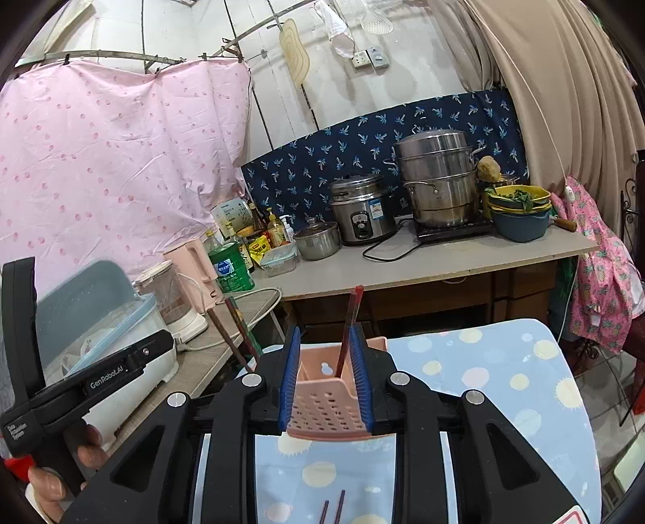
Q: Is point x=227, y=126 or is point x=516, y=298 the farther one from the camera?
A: point x=227, y=126
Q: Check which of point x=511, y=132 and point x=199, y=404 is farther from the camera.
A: point x=511, y=132
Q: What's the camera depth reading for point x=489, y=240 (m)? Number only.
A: 0.681
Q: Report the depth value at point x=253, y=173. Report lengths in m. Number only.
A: 1.260
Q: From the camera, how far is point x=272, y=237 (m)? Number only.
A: 1.157
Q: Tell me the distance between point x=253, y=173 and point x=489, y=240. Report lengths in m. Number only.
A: 1.174
